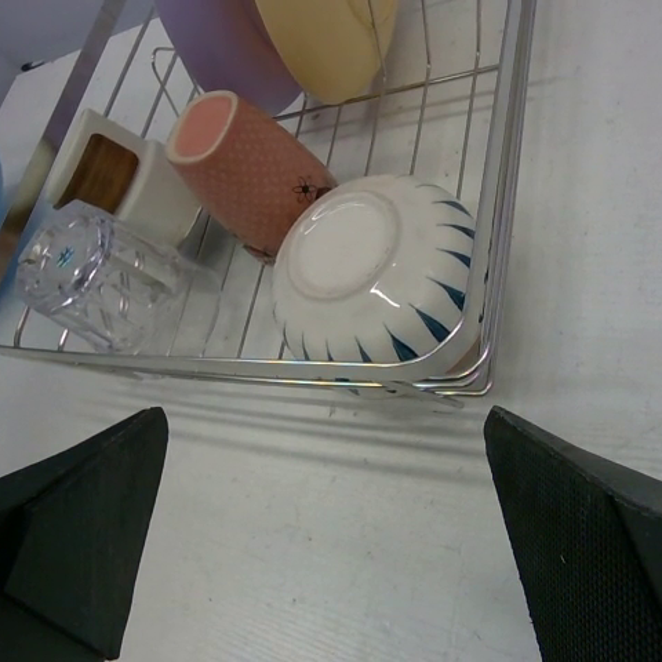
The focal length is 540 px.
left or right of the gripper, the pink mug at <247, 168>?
left

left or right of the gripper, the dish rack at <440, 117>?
right

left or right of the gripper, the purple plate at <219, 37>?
left

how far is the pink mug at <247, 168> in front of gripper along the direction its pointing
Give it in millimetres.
approximately 149 millimetres

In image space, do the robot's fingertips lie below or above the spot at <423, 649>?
above

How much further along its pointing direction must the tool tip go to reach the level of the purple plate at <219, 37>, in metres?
approximately 0.224 metres

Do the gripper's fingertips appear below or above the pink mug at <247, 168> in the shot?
below

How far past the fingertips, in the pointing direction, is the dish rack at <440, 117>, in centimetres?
approximately 24.7 centimetres

